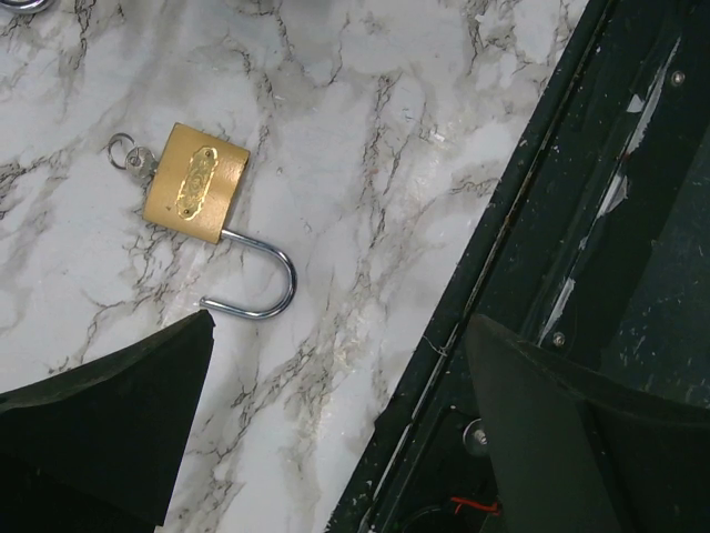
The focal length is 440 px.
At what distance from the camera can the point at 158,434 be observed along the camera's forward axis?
0.110 metres

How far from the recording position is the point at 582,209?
0.352 meters

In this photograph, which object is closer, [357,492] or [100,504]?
[100,504]

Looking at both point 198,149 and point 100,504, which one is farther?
point 198,149

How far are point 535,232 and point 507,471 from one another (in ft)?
0.881

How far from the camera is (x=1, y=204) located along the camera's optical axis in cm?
27.3

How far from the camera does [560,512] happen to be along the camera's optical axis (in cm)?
8.3

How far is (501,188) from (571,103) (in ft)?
0.304

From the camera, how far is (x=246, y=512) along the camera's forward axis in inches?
12.30

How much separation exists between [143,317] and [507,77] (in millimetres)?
320

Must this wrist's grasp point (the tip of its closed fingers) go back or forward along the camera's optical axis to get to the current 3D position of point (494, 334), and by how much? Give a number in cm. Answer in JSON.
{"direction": "back", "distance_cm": 2.5}

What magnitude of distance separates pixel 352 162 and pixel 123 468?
0.256 m

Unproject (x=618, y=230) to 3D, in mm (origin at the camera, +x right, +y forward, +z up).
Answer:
(216, 358, 34)

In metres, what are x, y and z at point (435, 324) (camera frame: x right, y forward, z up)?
(0.060, 0.335, -0.041)

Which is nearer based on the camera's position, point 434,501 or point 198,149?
point 198,149

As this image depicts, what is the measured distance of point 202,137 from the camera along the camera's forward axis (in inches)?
11.05

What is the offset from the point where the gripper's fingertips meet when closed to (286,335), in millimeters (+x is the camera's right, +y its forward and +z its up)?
(-45, 162, -27)

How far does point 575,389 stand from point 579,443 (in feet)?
0.038

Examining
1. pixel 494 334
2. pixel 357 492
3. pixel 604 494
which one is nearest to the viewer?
pixel 604 494

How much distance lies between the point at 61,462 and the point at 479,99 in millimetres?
337

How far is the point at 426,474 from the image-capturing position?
13.15 inches

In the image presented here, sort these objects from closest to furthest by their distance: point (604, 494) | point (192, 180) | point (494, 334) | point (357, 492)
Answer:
point (604, 494) → point (494, 334) → point (192, 180) → point (357, 492)

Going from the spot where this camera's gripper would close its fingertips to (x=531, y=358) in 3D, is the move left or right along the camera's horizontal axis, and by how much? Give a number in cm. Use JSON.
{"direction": "right", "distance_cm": 4.8}

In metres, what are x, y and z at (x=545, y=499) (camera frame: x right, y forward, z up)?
(0.039, 0.090, -0.047)

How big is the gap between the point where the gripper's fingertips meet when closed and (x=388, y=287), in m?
0.178

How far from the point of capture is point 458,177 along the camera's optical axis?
1.085 feet

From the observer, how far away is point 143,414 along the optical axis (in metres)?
0.103
